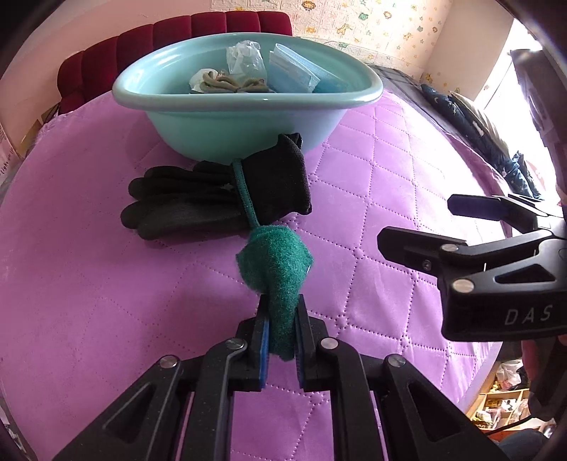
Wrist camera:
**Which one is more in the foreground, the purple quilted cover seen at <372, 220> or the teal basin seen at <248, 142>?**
the teal basin

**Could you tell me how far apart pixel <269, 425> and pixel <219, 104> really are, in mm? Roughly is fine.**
198 mm

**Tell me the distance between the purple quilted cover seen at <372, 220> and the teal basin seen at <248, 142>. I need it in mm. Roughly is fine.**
129 mm

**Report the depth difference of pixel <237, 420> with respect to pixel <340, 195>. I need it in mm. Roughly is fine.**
-90 mm

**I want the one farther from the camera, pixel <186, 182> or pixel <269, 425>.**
pixel <186, 182>

